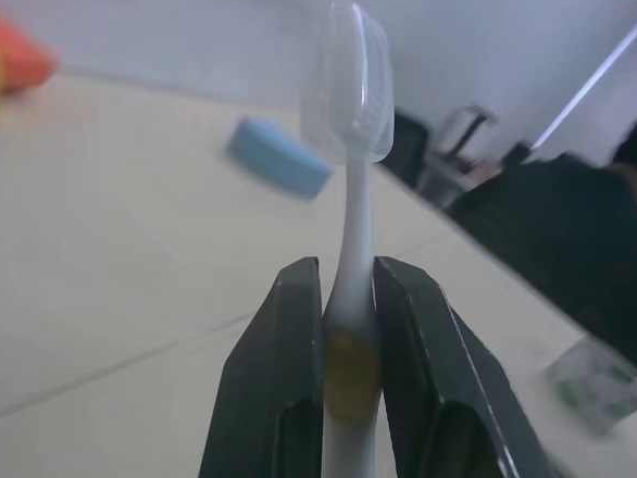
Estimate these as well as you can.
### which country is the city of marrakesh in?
it's in morocco

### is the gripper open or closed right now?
it's closed around the handle of a pale object.

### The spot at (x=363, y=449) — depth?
8 cm

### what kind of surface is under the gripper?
a pale, flat tabletop

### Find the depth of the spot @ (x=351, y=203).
11 cm

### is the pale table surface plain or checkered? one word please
plain

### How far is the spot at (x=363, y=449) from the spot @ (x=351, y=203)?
6 cm

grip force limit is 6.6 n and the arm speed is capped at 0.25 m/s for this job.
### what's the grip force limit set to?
the grip force limit is 6.6 n.

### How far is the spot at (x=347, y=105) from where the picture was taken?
12 cm

